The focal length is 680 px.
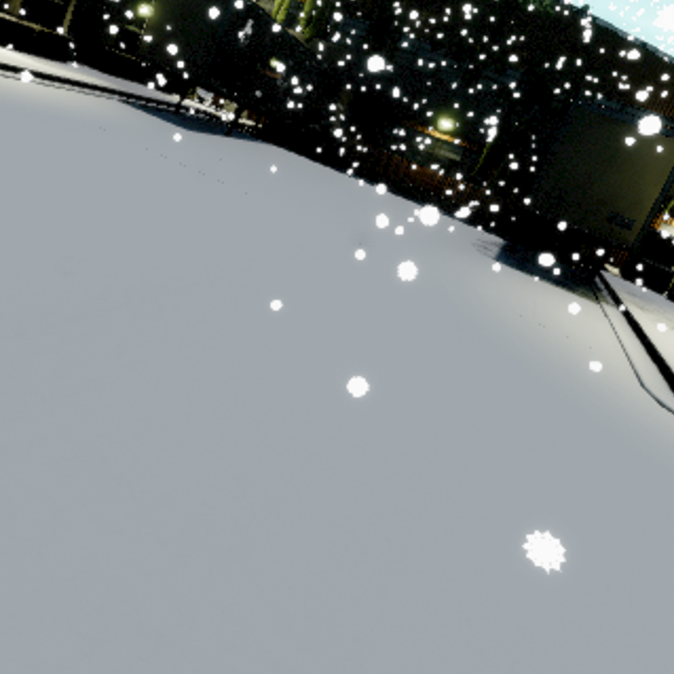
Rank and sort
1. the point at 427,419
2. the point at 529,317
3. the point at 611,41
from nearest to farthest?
the point at 427,419 → the point at 529,317 → the point at 611,41

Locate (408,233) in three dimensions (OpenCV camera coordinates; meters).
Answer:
(1.60, -2.52, 16.32)

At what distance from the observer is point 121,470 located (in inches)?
132

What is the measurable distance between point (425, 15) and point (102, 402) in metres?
31.9

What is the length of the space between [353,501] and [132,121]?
1464cm

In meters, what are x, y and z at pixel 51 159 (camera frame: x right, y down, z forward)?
(-4.05, -2.52, 8.86)

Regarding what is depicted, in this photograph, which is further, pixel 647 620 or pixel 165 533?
pixel 647 620

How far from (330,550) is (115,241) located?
168 inches

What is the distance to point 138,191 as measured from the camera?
9189 mm

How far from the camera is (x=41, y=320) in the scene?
4.39 meters

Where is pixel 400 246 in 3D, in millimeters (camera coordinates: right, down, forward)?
(1195, -1898, 13946)

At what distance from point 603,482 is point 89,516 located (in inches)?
179

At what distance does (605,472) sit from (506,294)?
7.24 metres

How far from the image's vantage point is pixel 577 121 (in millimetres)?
16701

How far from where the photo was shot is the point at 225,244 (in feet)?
27.5

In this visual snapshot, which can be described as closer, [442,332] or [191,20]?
[442,332]

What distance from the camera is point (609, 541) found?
5.18 meters

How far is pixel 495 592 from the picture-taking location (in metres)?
3.93

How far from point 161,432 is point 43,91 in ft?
46.9

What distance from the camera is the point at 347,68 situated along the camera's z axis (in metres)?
32.4

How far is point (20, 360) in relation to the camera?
381cm

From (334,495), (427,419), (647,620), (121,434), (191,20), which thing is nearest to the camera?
(121,434)

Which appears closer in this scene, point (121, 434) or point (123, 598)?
point (123, 598)
